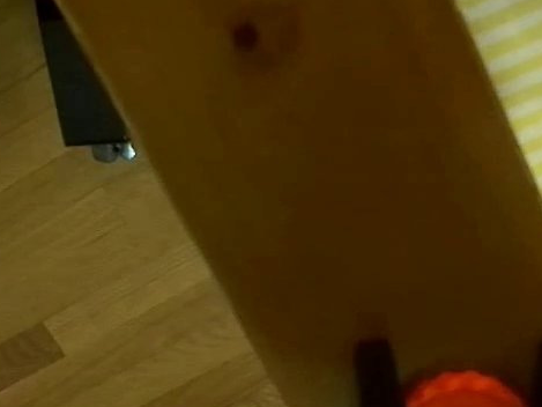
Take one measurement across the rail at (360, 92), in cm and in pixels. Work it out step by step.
Actual span: about 6.3 cm
Edges: (172, 200), (468, 32)
Apparent span = sqrt((468 - 172)^2 + (200 - 32)^2) = 340 px
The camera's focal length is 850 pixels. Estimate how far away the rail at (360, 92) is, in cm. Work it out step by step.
Distance = focal length * actual span / apparent span = 850 * 6.3 / 340 = 15.8 cm
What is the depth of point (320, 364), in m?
0.17
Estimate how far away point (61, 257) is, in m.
1.09
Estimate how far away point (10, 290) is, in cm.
110.2
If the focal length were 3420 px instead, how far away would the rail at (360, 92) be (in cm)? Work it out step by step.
Distance = focal length * actual span / apparent span = 3420 * 6.3 / 340 = 63.4 cm
